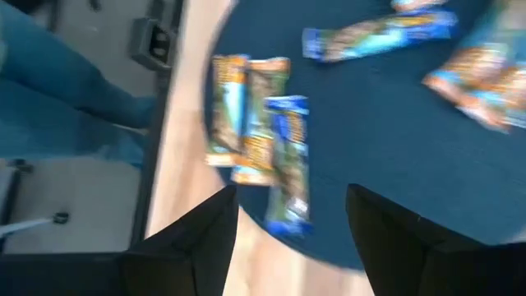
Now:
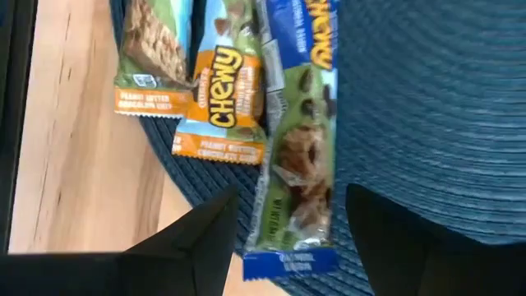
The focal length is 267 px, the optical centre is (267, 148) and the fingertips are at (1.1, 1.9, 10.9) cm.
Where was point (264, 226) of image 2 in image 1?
[277, 211]
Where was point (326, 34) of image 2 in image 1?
[299, 130]
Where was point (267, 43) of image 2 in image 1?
[274, 134]
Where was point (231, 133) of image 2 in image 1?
[261, 172]
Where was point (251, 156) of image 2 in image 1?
[270, 181]
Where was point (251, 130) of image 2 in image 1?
[270, 170]
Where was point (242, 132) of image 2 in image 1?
[266, 171]
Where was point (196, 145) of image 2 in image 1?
[246, 177]
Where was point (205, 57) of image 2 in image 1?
[248, 139]
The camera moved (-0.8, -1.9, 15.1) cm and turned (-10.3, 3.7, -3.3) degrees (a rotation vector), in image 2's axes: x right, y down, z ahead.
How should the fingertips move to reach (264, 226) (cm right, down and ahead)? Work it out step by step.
Same point in image 1: (277, 211)
Lens distortion: small
With the camera's turn undone = (277, 211) rotated by (10.3, -3.7, 3.3) degrees = (257, 162)
Disparity in y = 162 - 226 = -64 px
Pixels from centre = 162 - 148 = 14 px
Depth = (focal length * move down - pixels from centre * move ahead) / disparity = (267 * (-1.9) - 14 * 15.1) / (-64) = (-507.3 - 211.4) / (-64) = -718.7 / (-64) = 11.2 cm
Right of the camera = (x - centre x) * depth / focal length = (264 - 267) * 11.2 / 267 = -0.1 cm
Down from the camera = (y - centre y) * depth / focal length = (226 - 148) * 11.2 / 267 = 3.3 cm
Offset = (right, down, depth) - fingertips = (-0.1, 3.3, 11.2) - (1.1, 1.9, 10.9) = (-1.2, 1.4, 0.3) cm
Would closing now pinch that exact spot? maybe
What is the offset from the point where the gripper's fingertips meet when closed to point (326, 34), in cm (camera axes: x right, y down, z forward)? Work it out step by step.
Same point in image 1: (299, 130)
Lens distortion: small
With the camera's turn undone = (299, 130) rotated by (10.3, -3.7, 3.3) degrees = (285, 82)
Disparity in y = 82 - 34 = 48 px
Pixels from centre = 82 - 148 = -66 px
Depth = (focal length * move down - pixels from centre * move ahead) / disparity = (267 * (-1.9) - (-66) * 15.1) / 48 = (-507.3 - (-996.6)) / 48 = 489.3 / 48 = 10.2 cm
Right of the camera = (x - centre x) * depth / focal length = (326 - 267) * 10.2 / 267 = 2.3 cm
Down from the camera = (y - centre y) * depth / focal length = (34 - 148) * 10.2 / 267 = -4.4 cm
Offset = (right, down, depth) - fingertips = (2.3, -4.4, 10.2) - (1.1, 1.9, 10.9) = (1.2, -6.3, -0.7) cm
Would closing now pinch that exact spot? no
